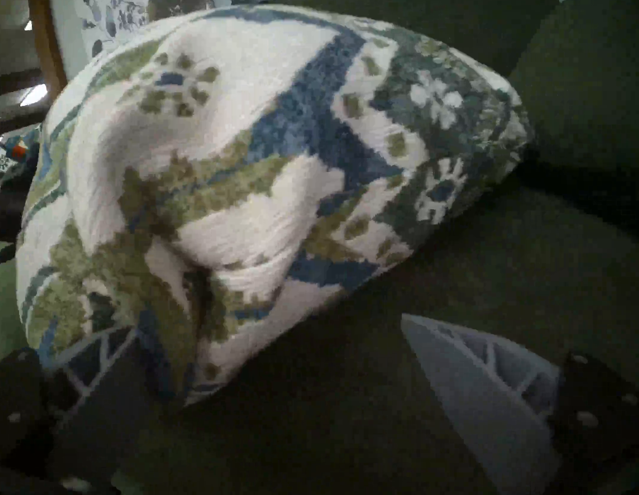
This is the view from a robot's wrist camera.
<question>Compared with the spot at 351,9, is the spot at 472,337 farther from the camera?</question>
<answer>No</answer>
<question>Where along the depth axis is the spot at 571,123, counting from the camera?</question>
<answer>Approx. 19.7cm</answer>
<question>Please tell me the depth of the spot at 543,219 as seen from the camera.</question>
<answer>Approx. 22.4cm</answer>
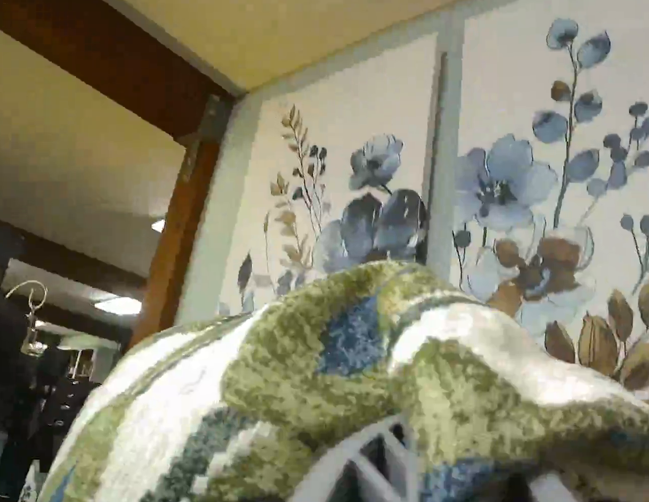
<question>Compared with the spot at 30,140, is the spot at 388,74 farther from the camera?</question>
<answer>No</answer>
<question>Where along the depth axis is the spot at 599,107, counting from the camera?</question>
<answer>Approx. 106.9cm</answer>
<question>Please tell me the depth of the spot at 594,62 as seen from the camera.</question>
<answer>Approx. 112.3cm</answer>
